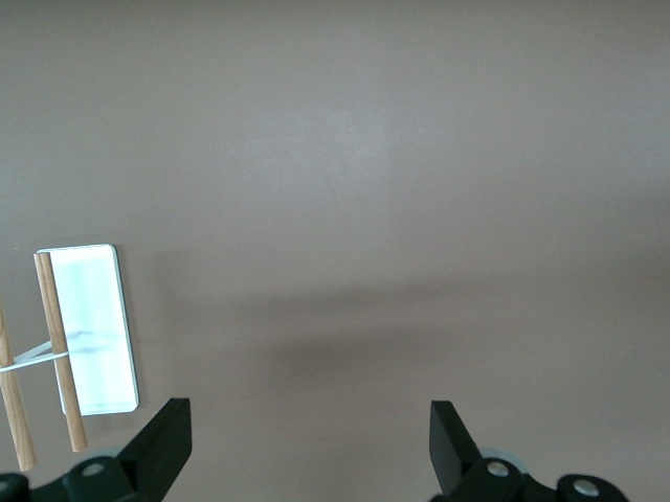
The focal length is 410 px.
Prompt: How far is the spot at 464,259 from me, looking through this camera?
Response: 552 millimetres

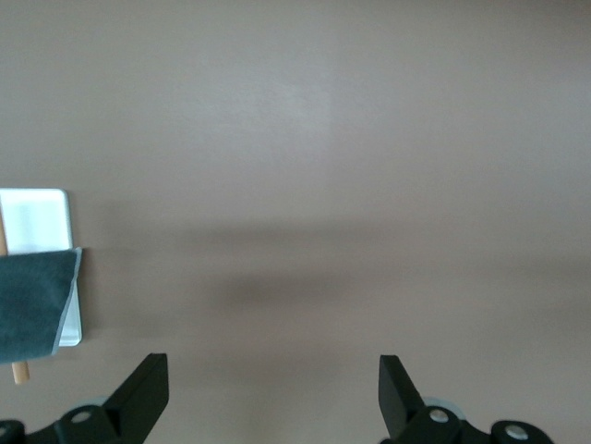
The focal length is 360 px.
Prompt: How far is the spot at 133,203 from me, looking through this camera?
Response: 522 millimetres

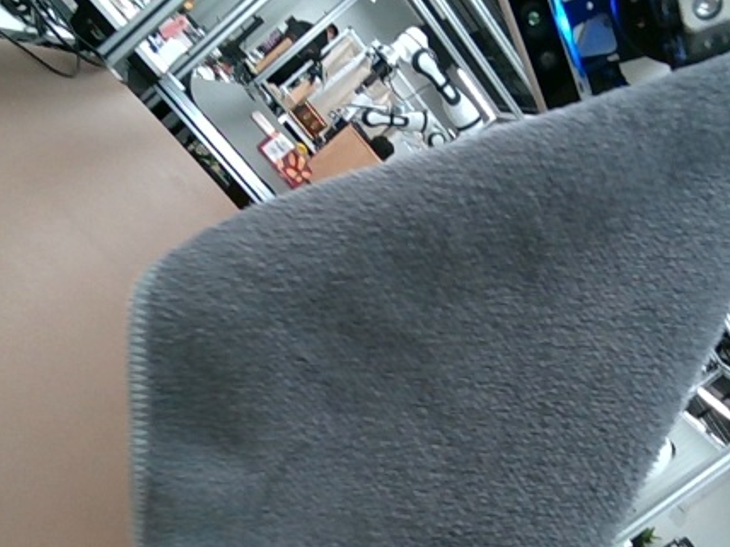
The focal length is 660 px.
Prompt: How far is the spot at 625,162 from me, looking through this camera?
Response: 188 millimetres

